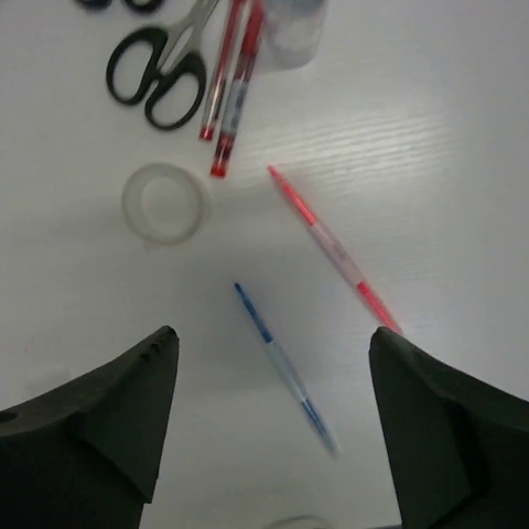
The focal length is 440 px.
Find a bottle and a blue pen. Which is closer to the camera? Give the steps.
Bottle: pixel (293, 21), depth ≈ 19.0 cm
Blue pen: pixel (281, 363), depth ≈ 29.4 cm
Depths: 19.0 < 29.4
Closer: bottle
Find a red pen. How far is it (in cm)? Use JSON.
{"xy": [218, 87], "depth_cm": 25.8}
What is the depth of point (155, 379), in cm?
12.0
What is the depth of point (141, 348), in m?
0.12
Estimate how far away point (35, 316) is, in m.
0.29
